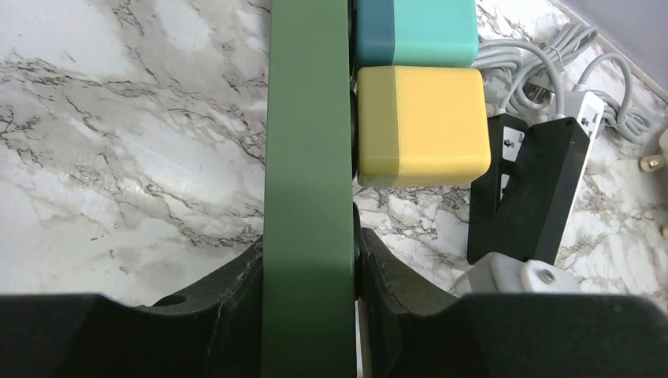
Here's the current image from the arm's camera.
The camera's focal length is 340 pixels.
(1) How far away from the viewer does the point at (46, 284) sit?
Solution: 198 mm
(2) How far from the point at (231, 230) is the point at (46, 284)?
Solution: 109 mm
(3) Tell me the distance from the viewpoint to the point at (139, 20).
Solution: 228 mm
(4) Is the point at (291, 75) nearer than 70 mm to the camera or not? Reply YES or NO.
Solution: NO
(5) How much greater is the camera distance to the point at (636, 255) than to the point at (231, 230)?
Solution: 275 mm
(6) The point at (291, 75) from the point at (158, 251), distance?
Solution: 169 mm
